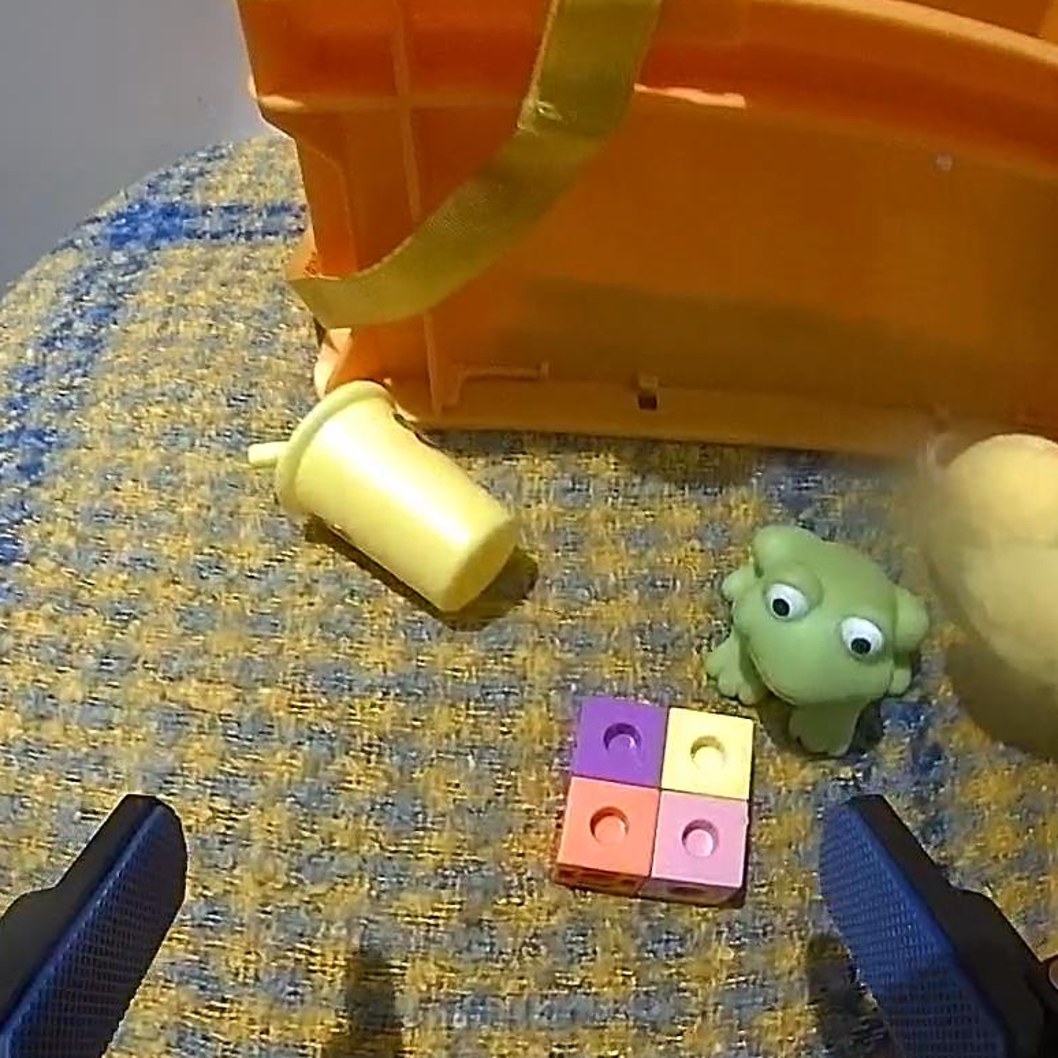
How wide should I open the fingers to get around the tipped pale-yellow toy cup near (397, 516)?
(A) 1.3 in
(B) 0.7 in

A

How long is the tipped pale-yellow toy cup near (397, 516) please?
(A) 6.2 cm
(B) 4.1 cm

A

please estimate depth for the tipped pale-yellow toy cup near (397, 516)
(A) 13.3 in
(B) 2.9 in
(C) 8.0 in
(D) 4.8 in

C

